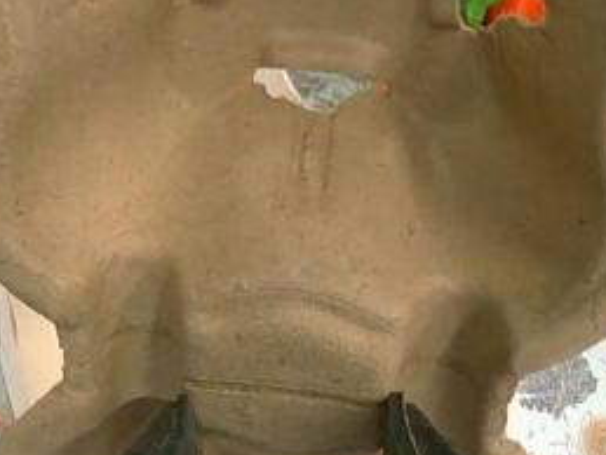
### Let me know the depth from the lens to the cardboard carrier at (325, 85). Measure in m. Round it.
0.16 meters

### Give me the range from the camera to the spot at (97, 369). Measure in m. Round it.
0.14 meters

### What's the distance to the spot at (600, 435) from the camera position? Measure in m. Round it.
0.61 meters

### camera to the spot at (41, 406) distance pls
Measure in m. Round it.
0.15 meters

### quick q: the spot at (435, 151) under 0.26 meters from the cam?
yep

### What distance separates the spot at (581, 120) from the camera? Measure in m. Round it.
0.12 meters

